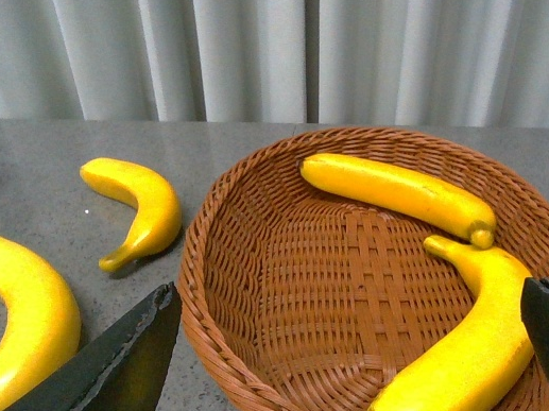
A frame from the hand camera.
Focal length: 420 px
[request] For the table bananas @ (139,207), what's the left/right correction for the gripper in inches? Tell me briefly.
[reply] Estimate: 6.1 inches to the left.
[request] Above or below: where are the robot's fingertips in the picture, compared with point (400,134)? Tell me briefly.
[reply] In the picture, the robot's fingertips are below point (400,134).
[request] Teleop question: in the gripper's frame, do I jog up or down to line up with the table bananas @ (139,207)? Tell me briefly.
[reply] It's down in the gripper's frame.
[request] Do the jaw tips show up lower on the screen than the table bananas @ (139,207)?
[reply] Yes.
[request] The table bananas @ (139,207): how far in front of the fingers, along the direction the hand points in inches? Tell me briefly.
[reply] 9.6 inches ahead.
